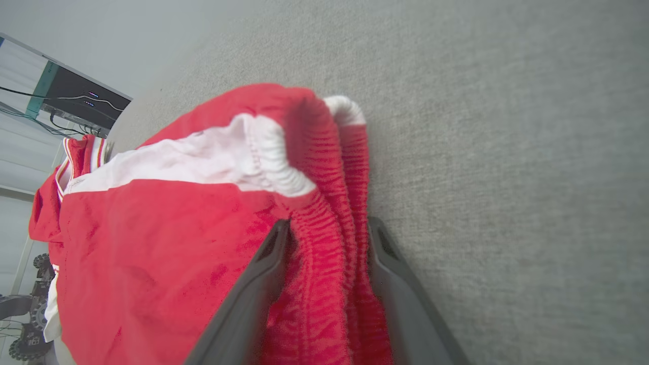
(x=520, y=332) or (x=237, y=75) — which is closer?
(x=520, y=332)

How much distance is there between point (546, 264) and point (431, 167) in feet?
0.130

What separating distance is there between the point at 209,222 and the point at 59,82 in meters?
1.383

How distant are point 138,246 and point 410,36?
18.2 centimetres

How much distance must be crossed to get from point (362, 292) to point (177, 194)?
0.392 ft

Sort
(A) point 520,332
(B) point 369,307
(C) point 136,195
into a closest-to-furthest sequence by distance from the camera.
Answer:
(A) point 520,332
(B) point 369,307
(C) point 136,195

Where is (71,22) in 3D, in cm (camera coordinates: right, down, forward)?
(-62.0, -39.5, 58.2)

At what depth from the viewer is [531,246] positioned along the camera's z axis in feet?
0.207

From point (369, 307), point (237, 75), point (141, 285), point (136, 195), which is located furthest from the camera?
point (237, 75)

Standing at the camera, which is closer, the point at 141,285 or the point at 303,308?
the point at 303,308

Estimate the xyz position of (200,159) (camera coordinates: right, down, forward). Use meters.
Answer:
(-0.067, -0.012, 0.137)

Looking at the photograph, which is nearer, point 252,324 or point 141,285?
point 252,324

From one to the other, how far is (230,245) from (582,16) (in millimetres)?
152

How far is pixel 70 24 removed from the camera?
23.11 inches

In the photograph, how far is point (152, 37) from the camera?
623 mm

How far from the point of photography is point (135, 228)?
0.151 m

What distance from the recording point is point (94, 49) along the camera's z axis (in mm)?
665

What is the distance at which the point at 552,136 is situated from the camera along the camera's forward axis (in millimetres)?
67

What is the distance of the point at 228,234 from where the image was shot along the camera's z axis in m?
0.118

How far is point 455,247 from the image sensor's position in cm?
7.3

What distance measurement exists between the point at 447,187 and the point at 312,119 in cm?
5.0

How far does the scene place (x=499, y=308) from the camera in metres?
0.063

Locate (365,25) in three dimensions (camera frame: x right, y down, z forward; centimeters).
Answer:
(2.2, -8.0, 12.7)
